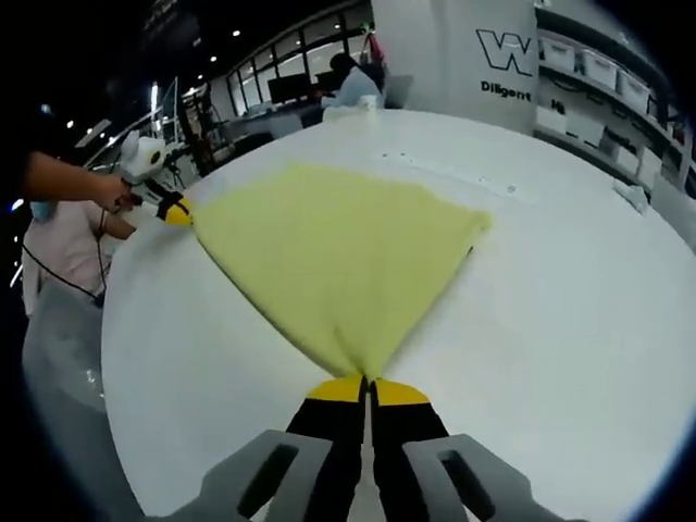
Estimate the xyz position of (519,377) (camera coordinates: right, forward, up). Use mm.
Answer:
(105, 114, -70)

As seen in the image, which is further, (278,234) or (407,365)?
(278,234)

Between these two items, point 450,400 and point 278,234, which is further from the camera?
point 278,234

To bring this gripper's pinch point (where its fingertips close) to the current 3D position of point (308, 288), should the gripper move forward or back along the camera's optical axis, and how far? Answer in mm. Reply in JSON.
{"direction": "forward", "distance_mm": 47}

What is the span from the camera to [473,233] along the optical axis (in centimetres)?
20.0

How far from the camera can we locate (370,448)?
3.93 inches

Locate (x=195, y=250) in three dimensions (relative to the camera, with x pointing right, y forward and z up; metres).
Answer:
(-0.227, 0.256, 0.029)

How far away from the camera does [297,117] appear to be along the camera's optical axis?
5.641 ft

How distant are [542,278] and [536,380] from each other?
98 millimetres

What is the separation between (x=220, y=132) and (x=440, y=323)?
16.892 feet

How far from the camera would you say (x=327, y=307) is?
0.518 ft

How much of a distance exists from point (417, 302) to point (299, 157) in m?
0.436

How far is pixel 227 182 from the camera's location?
0.427 m

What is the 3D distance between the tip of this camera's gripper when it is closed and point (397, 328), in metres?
0.026

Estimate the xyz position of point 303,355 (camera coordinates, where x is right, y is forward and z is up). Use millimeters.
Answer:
(-39, 147, -57)

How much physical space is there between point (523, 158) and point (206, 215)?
2.105ft

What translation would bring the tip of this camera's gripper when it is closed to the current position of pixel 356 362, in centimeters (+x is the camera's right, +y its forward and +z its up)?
(-1.4, -0.1, 0.3)

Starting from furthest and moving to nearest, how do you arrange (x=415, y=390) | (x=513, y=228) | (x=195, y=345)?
(x=513, y=228), (x=195, y=345), (x=415, y=390)

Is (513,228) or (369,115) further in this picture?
(369,115)

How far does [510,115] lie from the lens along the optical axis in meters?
1.506

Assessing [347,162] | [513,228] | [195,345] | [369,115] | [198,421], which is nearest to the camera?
[198,421]

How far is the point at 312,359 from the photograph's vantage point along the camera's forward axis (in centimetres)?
14.3

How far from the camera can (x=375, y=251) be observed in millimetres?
192

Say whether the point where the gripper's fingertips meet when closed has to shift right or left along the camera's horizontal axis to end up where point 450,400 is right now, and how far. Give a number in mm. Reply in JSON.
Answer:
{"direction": "right", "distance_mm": 43}

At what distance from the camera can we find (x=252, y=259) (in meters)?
0.217

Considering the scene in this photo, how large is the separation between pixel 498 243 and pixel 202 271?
32.3cm

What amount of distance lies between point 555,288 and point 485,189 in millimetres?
177
